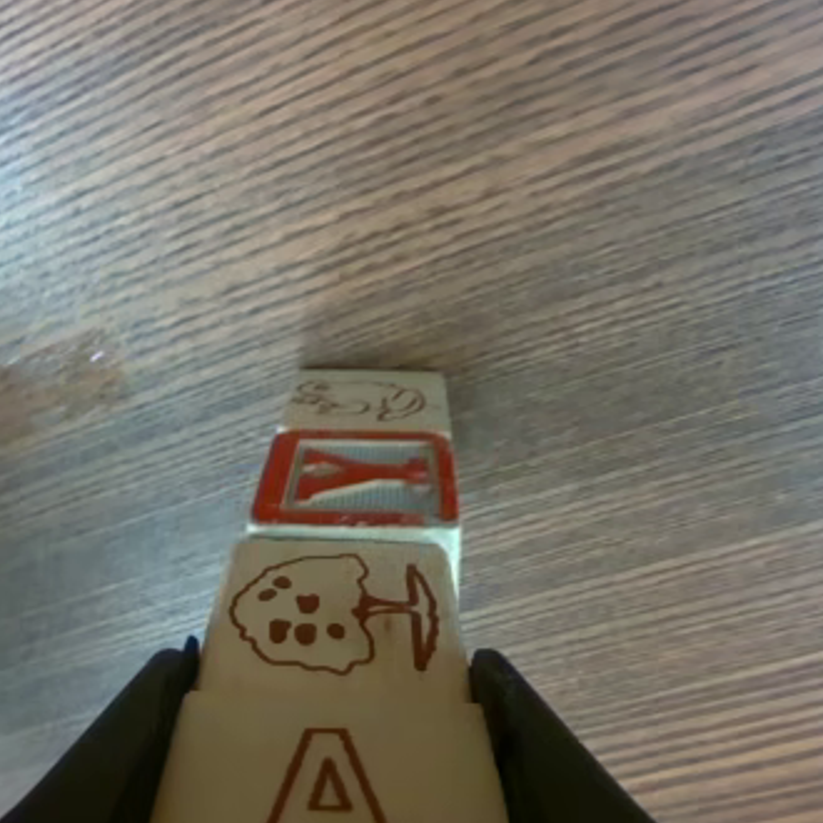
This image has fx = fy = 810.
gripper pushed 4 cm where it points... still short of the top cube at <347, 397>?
Yes
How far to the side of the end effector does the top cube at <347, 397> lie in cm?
Right: 0.3 cm
